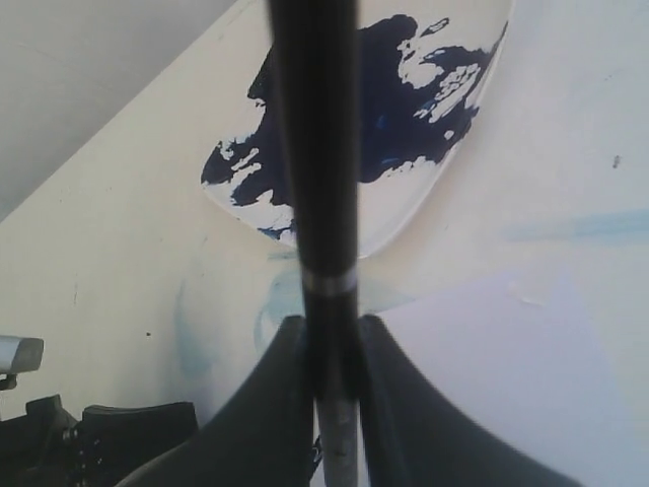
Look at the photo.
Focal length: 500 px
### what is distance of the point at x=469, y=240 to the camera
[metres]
0.291 m

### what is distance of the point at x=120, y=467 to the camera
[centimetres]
33.2 cm

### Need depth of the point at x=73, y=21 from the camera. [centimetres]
67.4 cm

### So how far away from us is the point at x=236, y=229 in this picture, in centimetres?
43.5 cm

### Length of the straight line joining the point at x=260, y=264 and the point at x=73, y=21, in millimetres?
496 mm

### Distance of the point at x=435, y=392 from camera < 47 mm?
No

